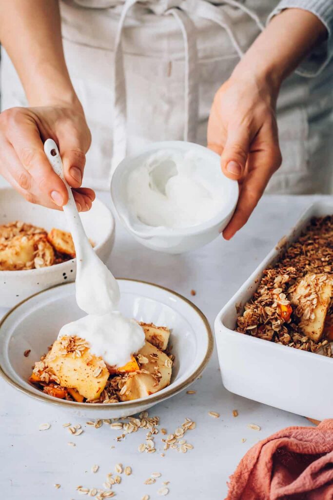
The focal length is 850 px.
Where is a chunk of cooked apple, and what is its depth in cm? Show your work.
Pixel: (78, 370)
Edge pixels: (48, 351), (104, 387)
Size in pixels = sqrt((104 - 48)^2 + (387 - 351)^2) = 67 px
Physical size ≈ 5.2 cm
Distance from the camera = focal length * physical size / size in pixels = 850 * 5.2 / 67 = 66.0 cm
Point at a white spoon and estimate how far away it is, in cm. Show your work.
Pixel: (87, 260)
Edge pixels: (48, 139), (104, 313)
Size in pixels = sqrt((104 - 48)^2 + (313 - 139)^2) = 183 px
Physical size ≈ 15.5 cm
Distance from the camera = focal length * physical size / size in pixels = 850 * 15.5 / 183 = 72.0 cm
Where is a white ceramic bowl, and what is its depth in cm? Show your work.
Pixel: (167, 233)
Edge pixels: (111, 194), (233, 210)
Size in pixels = sqrt((233 - 111)^2 + (210 - 194)^2) = 123 px
Physical size ≈ 10.9 cm
Distance from the camera = focal length * physical size / size in pixels = 850 * 10.9 / 123 = 75.3 cm
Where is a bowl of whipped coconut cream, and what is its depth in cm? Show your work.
Pixel: (173, 196)
Edge pixels: (110, 187), (235, 205)
Size in pixels = sqrt((235 - 110)^2 + (205 - 187)^2) = 126 px
Physical size ≈ 11.7 cm
Distance from the camera = focal length * physical size / size in pixels = 850 * 11.7 / 126 = 78.9 cm
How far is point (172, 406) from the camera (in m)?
0.70
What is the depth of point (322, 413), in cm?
65.8
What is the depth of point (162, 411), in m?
0.69
